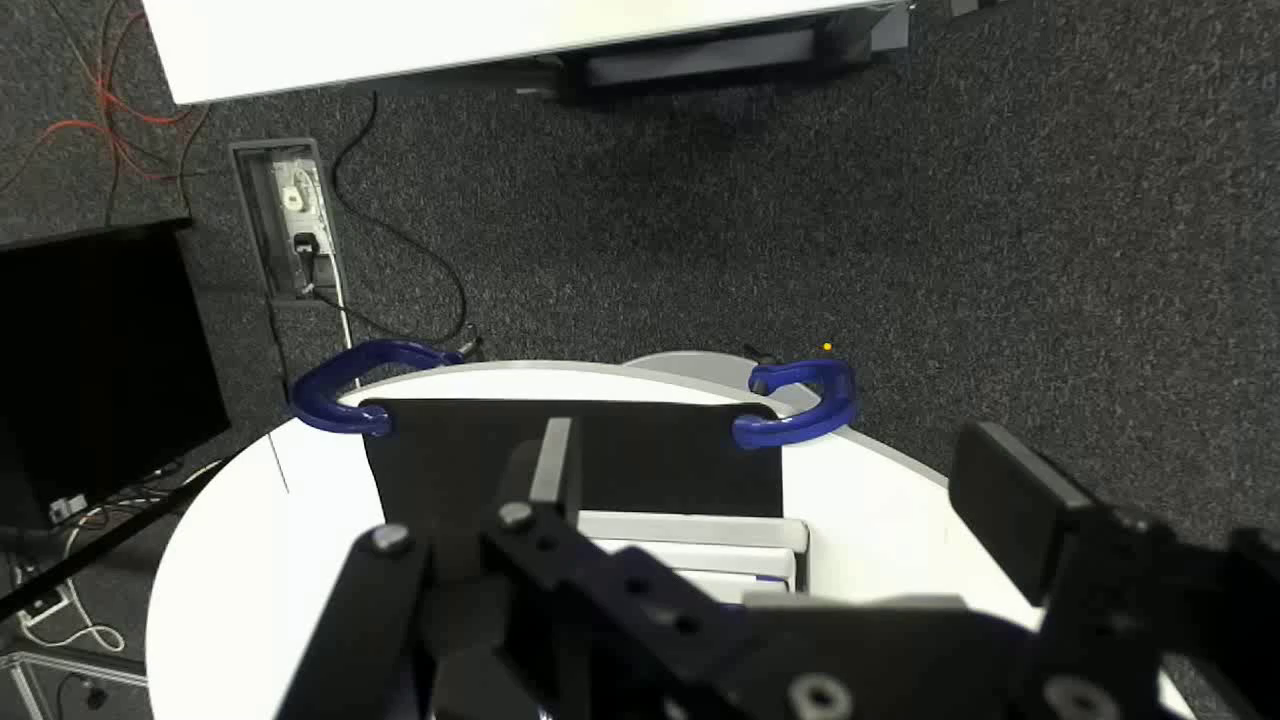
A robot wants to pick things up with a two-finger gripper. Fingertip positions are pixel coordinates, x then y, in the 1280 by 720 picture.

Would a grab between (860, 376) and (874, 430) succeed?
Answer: No

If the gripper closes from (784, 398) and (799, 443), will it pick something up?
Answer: Yes

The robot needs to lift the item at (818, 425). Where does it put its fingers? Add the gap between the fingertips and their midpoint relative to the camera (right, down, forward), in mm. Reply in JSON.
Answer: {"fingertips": [[780, 396], [798, 447]], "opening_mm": 44, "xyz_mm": [120, 47, 513]}

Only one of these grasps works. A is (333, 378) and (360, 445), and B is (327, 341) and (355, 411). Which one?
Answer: A

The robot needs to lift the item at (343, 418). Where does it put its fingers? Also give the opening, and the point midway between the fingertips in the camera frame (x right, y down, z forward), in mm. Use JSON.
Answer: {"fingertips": [[332, 377], [359, 445]], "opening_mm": 67, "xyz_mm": [-254, 47, 612]}

